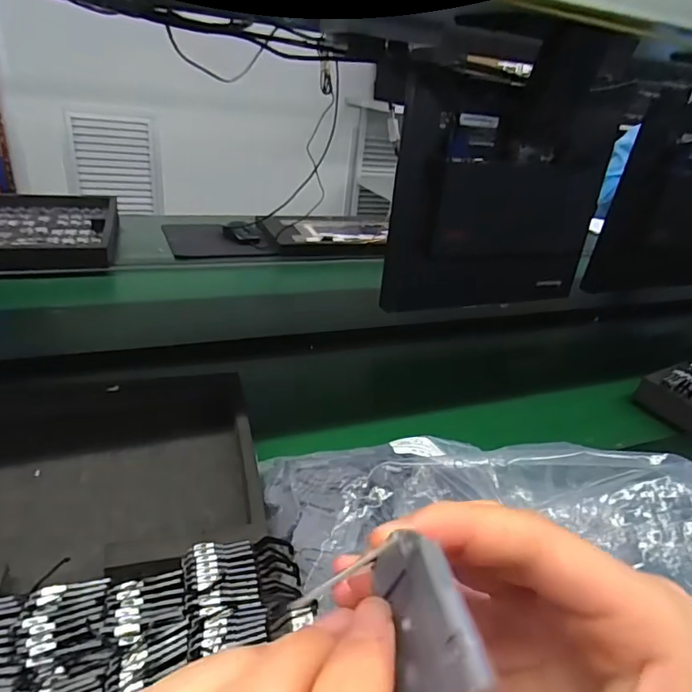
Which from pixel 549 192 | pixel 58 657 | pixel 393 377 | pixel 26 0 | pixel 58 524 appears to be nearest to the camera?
pixel 58 657

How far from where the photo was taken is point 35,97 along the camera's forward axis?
7.664 feet

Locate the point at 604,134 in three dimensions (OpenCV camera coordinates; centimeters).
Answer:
(38.4, -31.4, 74.0)

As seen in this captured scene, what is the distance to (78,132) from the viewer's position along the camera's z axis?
2.46 m

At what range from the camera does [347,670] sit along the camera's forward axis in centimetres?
9.1

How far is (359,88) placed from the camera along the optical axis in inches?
104.04

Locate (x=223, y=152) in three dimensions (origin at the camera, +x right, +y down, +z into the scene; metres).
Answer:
(-0.654, -1.039, 2.673)

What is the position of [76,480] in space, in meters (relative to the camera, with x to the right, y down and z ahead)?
(-0.238, 0.119, 0.440)

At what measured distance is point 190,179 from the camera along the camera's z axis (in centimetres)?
269.9

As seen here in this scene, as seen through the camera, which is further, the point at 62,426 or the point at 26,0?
the point at 26,0

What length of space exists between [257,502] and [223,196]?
262.9 cm

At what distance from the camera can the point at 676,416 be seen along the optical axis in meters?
0.63

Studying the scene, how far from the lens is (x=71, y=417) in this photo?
607 millimetres

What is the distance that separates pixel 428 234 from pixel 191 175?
2.35 meters

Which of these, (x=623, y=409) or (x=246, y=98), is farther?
(x=246, y=98)

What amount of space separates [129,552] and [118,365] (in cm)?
34.9

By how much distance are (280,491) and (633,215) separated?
0.74 m

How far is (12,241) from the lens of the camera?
91.4 centimetres

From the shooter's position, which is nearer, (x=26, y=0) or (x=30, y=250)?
(x=30, y=250)

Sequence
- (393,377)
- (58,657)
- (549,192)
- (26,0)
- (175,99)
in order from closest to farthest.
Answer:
(58,657)
(549,192)
(393,377)
(26,0)
(175,99)

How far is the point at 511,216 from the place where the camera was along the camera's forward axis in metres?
0.74

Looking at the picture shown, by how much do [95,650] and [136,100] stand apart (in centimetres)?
269.3

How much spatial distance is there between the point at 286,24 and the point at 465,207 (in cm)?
42.3
